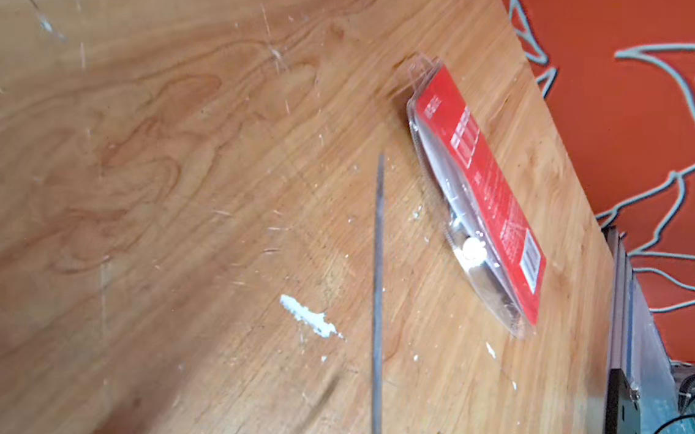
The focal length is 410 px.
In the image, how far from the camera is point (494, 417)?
0.230 meters

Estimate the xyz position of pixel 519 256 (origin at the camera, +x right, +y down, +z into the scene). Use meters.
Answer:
(0.117, 0.025, 0.270)

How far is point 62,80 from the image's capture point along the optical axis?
4.90 inches

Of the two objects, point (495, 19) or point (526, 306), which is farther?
point (495, 19)

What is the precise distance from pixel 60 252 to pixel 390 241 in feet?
0.441

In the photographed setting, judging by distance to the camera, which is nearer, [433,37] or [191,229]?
[191,229]

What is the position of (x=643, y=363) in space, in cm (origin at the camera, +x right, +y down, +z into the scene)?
(37.1, 17.2, 47.8)

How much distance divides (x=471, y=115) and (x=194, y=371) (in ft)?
0.761

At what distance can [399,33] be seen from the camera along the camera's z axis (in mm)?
260

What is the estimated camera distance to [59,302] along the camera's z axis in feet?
0.357

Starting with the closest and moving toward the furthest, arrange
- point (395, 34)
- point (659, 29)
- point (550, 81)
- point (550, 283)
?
point (395, 34)
point (550, 283)
point (659, 29)
point (550, 81)

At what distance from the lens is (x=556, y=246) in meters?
0.361

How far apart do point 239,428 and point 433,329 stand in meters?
0.115

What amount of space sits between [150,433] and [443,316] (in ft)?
0.499

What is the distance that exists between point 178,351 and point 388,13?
0.213 metres

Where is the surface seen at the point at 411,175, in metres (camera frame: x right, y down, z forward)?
(0.037, -0.021, 0.231)

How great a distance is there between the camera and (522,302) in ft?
0.854

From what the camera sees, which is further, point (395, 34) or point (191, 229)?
point (395, 34)

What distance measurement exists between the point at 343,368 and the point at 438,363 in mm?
67

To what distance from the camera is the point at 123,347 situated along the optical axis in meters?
0.115

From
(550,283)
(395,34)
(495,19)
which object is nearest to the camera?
(395,34)

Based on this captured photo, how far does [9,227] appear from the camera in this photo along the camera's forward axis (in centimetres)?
10.7

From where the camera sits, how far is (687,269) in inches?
20.53
